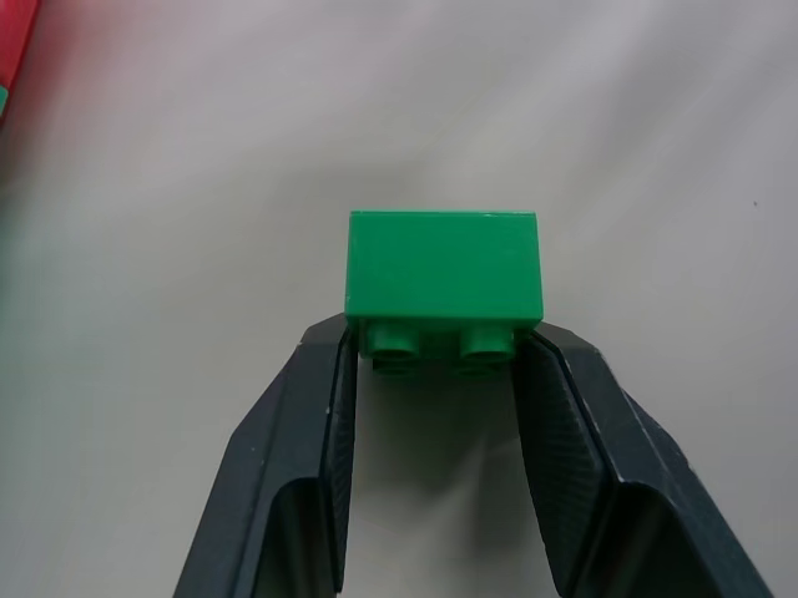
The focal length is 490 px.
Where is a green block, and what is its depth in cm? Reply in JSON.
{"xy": [447, 265], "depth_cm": 8.4}
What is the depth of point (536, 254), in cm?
8.3
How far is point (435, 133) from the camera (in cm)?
13.2
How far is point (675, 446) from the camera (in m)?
0.063
